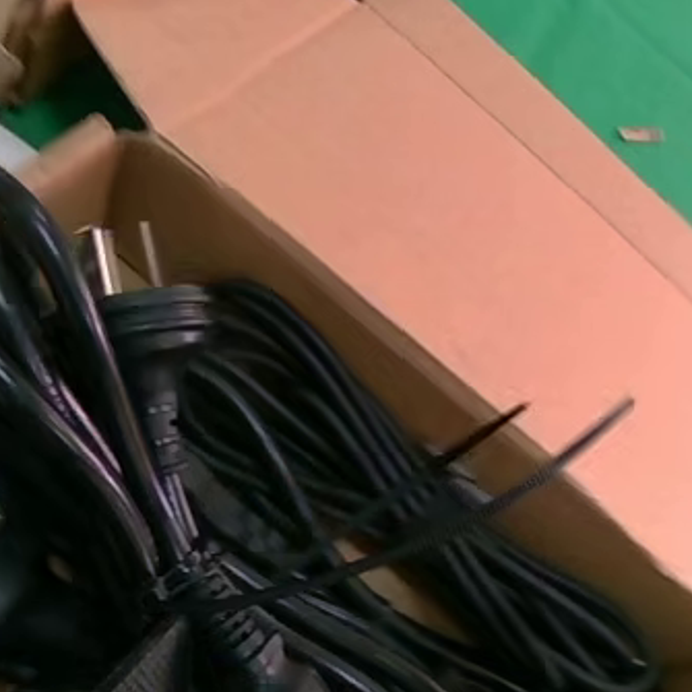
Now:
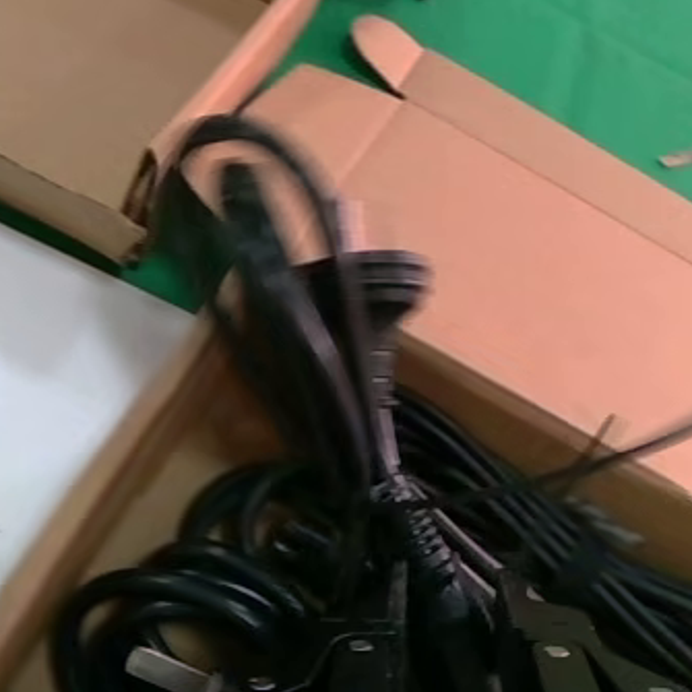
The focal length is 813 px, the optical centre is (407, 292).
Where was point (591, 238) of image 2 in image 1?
[528, 191]
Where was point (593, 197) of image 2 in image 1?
[541, 151]
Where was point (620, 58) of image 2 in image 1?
[602, 19]
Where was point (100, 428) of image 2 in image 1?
out of view
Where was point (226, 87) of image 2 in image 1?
out of view
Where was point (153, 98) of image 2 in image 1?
out of view
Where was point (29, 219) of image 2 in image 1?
out of view
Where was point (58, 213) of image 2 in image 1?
out of view
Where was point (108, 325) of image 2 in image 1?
out of view
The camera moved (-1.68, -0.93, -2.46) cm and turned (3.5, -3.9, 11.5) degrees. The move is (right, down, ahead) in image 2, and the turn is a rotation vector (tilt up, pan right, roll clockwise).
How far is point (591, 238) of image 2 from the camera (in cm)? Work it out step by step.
Same point in image 1: (528, 191)
Lens distortion: small
Corrected for the turn = (528, 191) rotated by (-3.5, 3.9, -11.5) degrees = (566, 212)
Parallax in y = 212 - 238 = -26 px
Pixels from centre = 212 - 292 = -80 px
Depth = (focal length × move down - pixels from centre × move ahead) / parallax = (813 × (-0.93) - (-80) × (-2.46)) / (-26) = (-756.09 - 196.8) / (-26) = -952.89 / (-26) = 36.6 cm
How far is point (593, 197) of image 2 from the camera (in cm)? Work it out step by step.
Same point in image 1: (541, 151)
Lens distortion: small
Corrected for the turn = (541, 151) rotated by (-3.5, 3.9, -11.5) degrees = (571, 171)
Parallax in y = 171 - 197 = -26 px
Pixels from centre = 171 - 292 = -121 px
Depth = (focal length × move down - pixels from centre × move ahead) / parallax = (813 × (-0.93) - (-121) × (-2.46)) / (-26) = (-756.09 - 297.66) / (-26) = -1053.75 / (-26) = 40.5 cm
